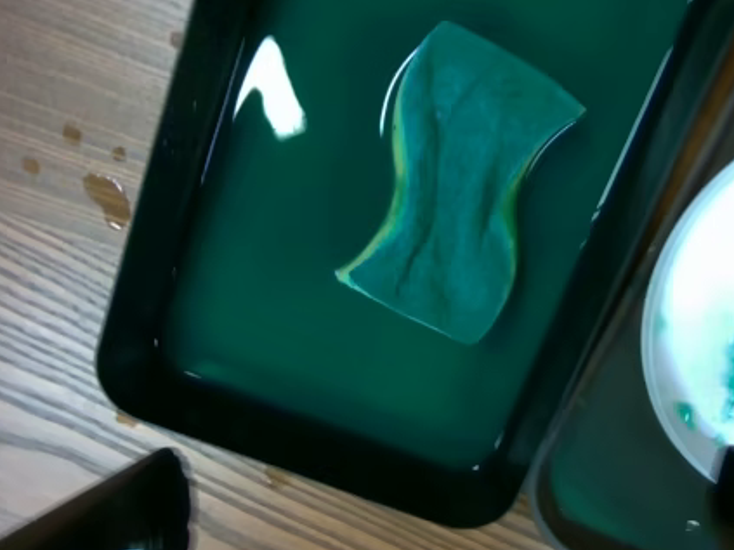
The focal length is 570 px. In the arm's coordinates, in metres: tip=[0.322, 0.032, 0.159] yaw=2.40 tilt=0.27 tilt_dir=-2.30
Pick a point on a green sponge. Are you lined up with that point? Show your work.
Green sponge: pixel (483, 111)
Where the gripper would land: (450, 297)
Gap right in the image ≈ 0.012 m
Gap up in the image ≈ 0.074 m
Image right, in the arm's axes = (cos(yaw), sin(yaw)) = (cos(2.40), sin(2.40)) = (-0.737, 0.675)
Image up, in the arm's axes = (-sin(yaw), cos(yaw)) = (-0.675, -0.737)
Move = gap right · image right + gap up · image up = 0.012 · (-0.737, 0.675) + 0.074 · (-0.675, -0.737) = (-0.059, -0.046) m
Target = tip + move = (0.322, 0.032) + (-0.059, -0.046) = (0.263, -0.014) m
Length of the move = √((-0.059)² + (-0.046)²) = 0.075 m
Lined up (within 0.02 m)? 0.075 ≥ 0.02, so no
